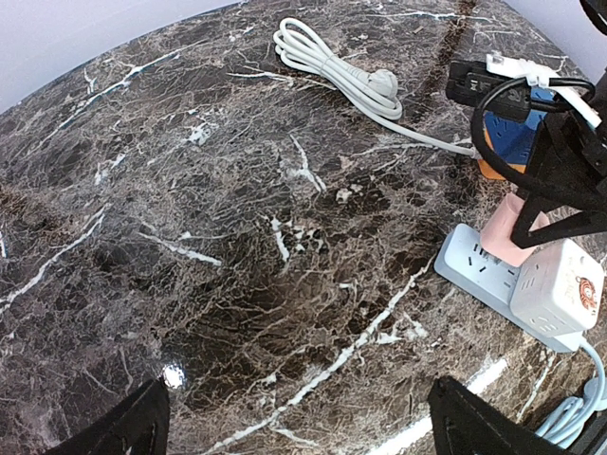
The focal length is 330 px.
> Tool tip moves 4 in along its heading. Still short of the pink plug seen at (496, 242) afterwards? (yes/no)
Yes
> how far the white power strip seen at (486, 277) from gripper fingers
8.3 in
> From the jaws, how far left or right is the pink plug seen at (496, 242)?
Right by 5.8 in
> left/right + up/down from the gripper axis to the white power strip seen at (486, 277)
Right by 6.0 in; down by 1.8 in
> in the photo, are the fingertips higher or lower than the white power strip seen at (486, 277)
Lower
